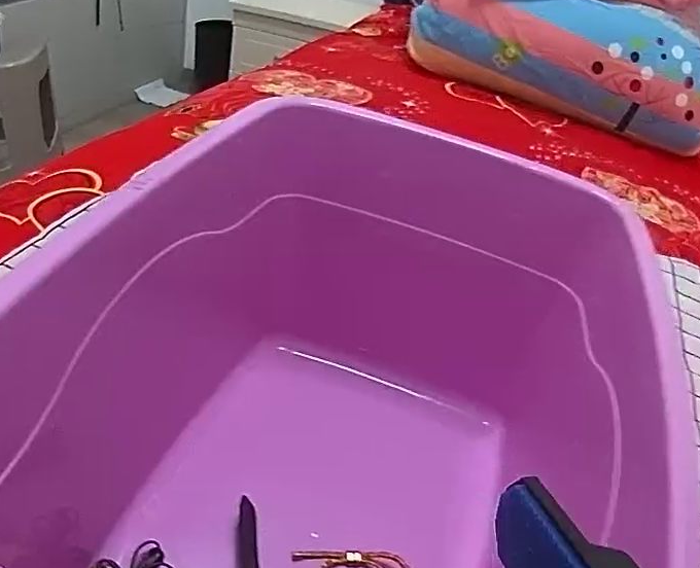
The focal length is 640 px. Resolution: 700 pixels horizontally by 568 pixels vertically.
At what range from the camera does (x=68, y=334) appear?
237mm

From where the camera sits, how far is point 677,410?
21.8 centimetres

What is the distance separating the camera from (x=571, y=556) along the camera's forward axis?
0.09 m

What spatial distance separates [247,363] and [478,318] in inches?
6.61

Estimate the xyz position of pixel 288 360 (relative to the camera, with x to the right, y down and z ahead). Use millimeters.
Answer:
(-45, 57, 465)

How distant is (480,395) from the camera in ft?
1.50

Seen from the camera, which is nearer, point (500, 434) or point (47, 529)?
point (47, 529)

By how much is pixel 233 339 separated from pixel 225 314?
31mm

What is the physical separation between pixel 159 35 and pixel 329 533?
2.25 m

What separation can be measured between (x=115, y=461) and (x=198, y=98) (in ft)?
2.38

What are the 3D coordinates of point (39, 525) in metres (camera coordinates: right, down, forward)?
(-0.132, 0.106, 0.237)

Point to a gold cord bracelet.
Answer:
(374, 563)

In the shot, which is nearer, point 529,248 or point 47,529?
point 47,529

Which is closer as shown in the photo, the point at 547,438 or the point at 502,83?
the point at 547,438

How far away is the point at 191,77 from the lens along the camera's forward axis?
236.5cm

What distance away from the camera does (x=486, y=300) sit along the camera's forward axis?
1.399 ft

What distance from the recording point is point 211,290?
0.37 meters

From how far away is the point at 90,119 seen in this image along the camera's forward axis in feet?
6.61
